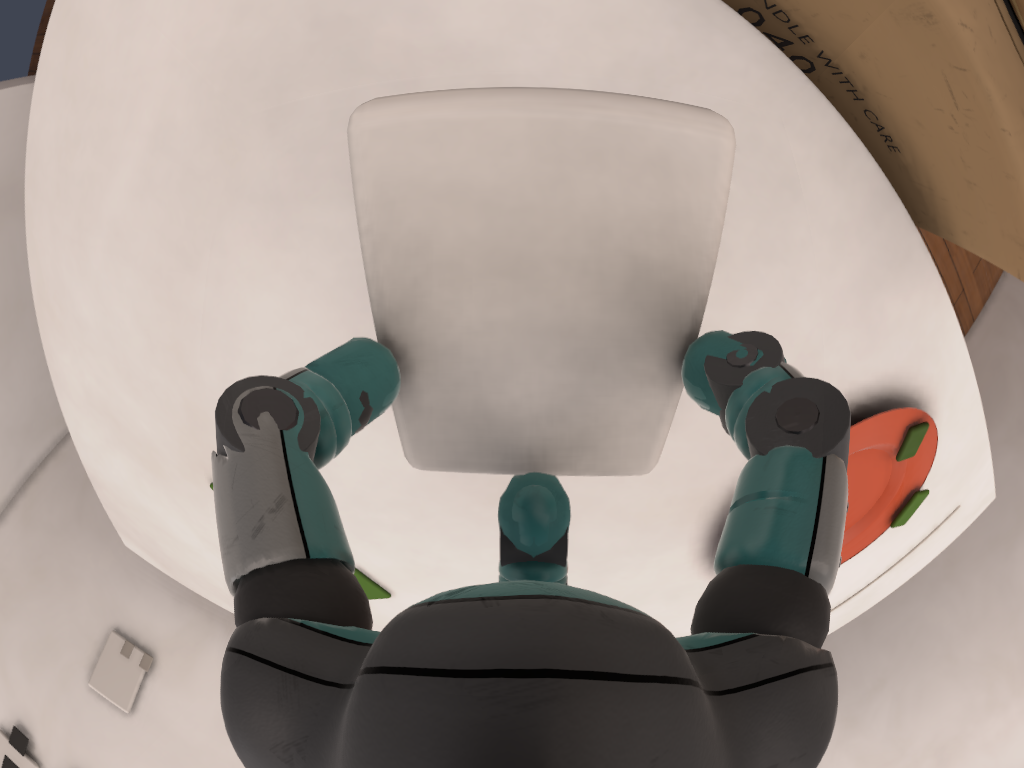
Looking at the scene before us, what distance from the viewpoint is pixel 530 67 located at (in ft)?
0.521

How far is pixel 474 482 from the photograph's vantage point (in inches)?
12.78

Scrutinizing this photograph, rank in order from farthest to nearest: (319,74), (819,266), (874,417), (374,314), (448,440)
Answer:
(874,417) > (819,266) > (319,74) > (448,440) > (374,314)

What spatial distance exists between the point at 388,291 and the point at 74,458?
1470 millimetres

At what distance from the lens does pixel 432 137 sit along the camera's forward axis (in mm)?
78

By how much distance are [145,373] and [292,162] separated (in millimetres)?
287

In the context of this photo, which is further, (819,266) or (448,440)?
(819,266)

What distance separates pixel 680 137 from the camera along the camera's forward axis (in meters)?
0.075

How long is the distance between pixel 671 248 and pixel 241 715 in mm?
124

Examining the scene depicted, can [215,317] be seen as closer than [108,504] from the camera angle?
Yes

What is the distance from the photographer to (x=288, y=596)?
47 millimetres

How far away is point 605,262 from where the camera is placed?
96mm

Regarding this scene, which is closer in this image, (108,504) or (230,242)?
(230,242)

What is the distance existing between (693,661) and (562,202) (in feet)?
0.304

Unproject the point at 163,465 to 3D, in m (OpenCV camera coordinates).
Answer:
(-0.447, 0.105, 0.365)

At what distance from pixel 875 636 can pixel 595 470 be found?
1.825 metres

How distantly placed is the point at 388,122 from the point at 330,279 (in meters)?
0.177

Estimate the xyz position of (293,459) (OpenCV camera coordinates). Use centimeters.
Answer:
(-4.0, 1.4, 6.5)

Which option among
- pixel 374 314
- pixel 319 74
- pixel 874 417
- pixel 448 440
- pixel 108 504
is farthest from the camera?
pixel 108 504

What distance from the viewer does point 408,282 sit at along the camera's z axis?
0.101m

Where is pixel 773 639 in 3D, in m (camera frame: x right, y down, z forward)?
(0.035, 0.034, 0.037)

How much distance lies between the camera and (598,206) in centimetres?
8.7

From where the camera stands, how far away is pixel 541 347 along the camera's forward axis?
11.2cm
